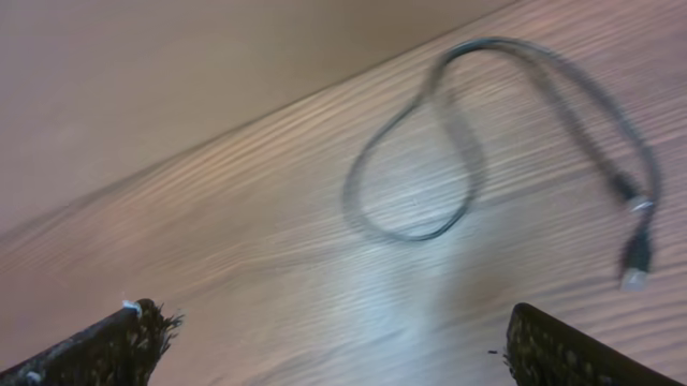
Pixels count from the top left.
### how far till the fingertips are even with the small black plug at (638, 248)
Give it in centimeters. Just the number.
15.1

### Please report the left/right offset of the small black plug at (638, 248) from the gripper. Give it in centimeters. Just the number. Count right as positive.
22.6

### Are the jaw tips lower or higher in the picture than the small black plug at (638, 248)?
lower

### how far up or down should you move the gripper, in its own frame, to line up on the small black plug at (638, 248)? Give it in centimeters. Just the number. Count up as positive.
-7.7

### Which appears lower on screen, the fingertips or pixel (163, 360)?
pixel (163, 360)

